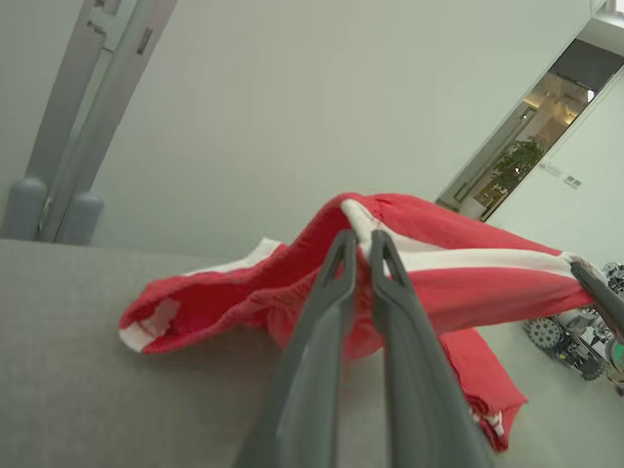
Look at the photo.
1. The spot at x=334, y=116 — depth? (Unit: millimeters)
647 mm.
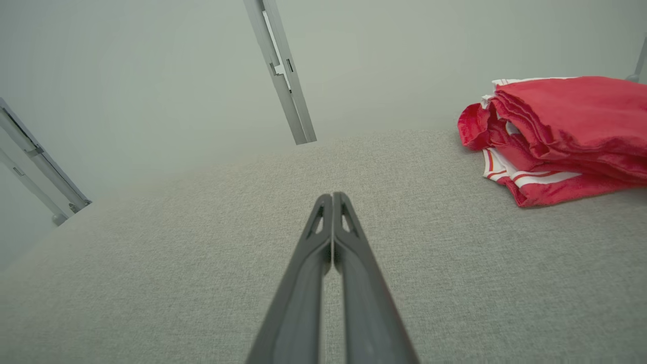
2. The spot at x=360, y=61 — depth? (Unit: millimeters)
693 mm.
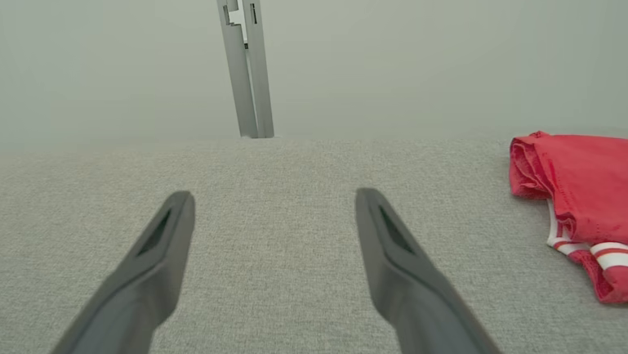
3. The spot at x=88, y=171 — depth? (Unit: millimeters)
452 mm.
